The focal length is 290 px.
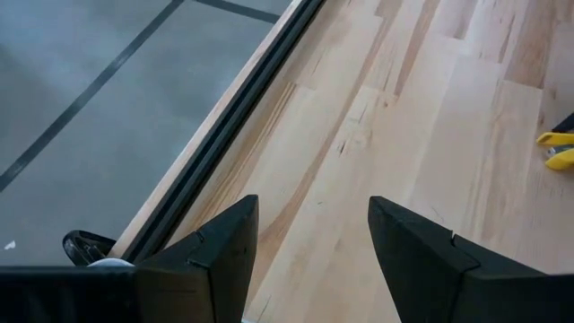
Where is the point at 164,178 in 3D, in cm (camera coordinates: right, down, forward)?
(-12.3, 1.4, 28.7)

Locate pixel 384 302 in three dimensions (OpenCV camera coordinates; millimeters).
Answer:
(76, 111, 231)

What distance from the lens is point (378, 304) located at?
0.231 meters

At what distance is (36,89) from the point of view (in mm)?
1563

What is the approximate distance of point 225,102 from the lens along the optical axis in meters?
0.315

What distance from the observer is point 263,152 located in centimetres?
29.9

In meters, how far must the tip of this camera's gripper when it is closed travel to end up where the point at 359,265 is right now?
0.159

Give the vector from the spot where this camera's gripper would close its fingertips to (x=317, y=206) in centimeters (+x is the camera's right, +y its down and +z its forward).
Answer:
(1.7, 2.0, 16.1)

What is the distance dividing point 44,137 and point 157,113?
1.857 feet

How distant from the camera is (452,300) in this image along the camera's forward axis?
0.061 metres

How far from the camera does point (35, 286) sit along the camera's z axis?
0.034 meters

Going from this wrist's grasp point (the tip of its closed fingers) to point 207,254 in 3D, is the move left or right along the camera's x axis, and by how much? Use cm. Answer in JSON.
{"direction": "left", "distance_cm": 2.8}

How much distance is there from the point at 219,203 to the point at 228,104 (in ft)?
0.347

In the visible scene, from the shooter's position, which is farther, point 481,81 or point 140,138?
point 140,138

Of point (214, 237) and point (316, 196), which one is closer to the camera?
point (214, 237)

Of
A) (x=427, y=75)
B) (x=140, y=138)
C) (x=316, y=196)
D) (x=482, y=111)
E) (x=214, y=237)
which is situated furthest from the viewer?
(x=140, y=138)

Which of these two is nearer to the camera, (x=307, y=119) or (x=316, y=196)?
(x=316, y=196)

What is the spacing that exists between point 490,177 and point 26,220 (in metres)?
1.625

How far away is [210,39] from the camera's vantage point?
64.67 inches

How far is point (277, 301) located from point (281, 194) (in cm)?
9.4

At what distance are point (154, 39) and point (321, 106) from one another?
171.6 cm

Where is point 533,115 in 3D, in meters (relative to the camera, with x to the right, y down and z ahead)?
(0.252, -0.051, 0.296)

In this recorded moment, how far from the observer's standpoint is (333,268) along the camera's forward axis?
0.246 meters

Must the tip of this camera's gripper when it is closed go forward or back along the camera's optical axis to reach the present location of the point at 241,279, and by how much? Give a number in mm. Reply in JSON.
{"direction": "back", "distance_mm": 27}

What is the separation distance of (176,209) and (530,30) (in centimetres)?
45.1

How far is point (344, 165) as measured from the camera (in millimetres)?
287

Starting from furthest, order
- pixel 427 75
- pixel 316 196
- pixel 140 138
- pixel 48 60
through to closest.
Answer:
pixel 48 60, pixel 140 138, pixel 427 75, pixel 316 196
